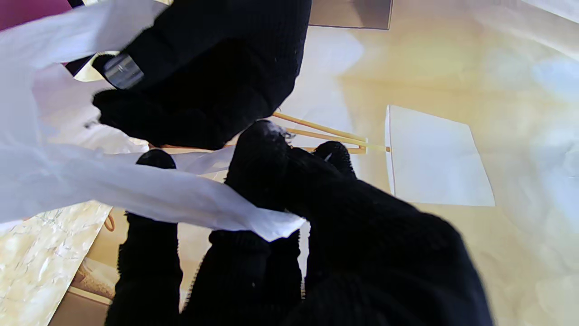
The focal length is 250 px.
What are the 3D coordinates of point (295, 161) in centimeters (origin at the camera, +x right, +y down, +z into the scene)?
(0.6, 0.0, 8.6)

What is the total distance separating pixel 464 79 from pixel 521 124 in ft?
0.437

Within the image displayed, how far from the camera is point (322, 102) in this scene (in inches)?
19.84

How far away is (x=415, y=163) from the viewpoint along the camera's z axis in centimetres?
42.8

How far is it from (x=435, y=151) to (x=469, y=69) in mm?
237

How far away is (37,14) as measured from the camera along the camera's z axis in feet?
0.618

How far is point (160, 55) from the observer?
4.52 inches

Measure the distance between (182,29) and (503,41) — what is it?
2.475 feet

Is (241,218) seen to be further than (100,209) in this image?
No

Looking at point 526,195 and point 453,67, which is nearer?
point 526,195

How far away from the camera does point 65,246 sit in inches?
12.60

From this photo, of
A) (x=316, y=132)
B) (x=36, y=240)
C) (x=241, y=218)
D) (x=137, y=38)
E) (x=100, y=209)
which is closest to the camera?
(x=241, y=218)

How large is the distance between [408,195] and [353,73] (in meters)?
0.280

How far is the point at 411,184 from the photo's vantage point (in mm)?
410

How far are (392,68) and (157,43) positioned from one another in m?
0.531

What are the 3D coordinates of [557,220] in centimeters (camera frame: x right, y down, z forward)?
(43.9, 9.3, 38.0)

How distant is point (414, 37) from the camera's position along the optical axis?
563 mm

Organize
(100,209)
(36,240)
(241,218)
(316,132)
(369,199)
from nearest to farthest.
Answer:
(369,199)
(241,218)
(36,240)
(100,209)
(316,132)

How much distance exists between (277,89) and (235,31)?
0.038 metres

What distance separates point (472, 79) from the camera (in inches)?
20.10

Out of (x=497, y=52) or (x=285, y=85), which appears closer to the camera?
(x=285, y=85)

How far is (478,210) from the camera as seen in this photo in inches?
15.24

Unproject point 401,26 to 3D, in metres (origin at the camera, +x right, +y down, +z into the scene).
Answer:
(0.291, -0.319, 0.581)
